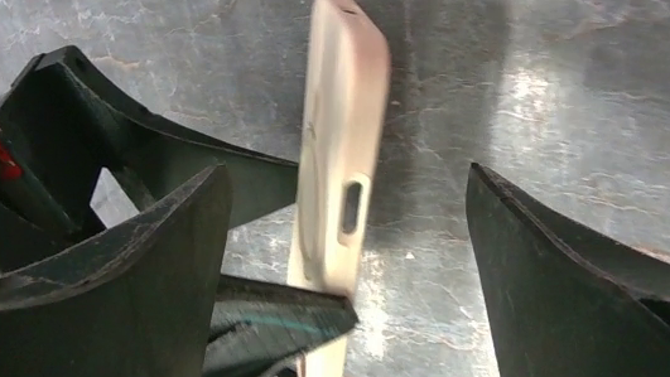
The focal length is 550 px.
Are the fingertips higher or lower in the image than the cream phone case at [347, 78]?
Lower.

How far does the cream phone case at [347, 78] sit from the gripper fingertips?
About 3 cm.

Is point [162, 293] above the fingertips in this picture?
No.

